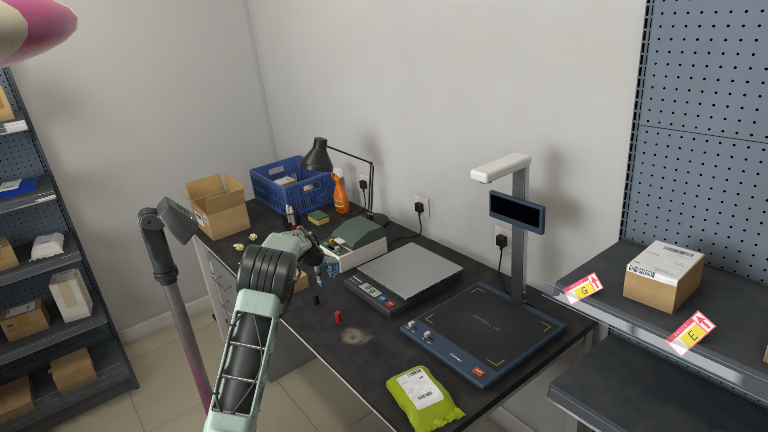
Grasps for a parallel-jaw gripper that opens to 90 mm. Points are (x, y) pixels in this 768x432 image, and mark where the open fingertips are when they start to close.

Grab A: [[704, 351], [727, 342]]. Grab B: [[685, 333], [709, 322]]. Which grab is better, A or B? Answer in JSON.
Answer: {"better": "B", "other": "misses"}

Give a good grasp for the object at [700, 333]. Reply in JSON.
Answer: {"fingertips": [[677, 321], [721, 336]]}

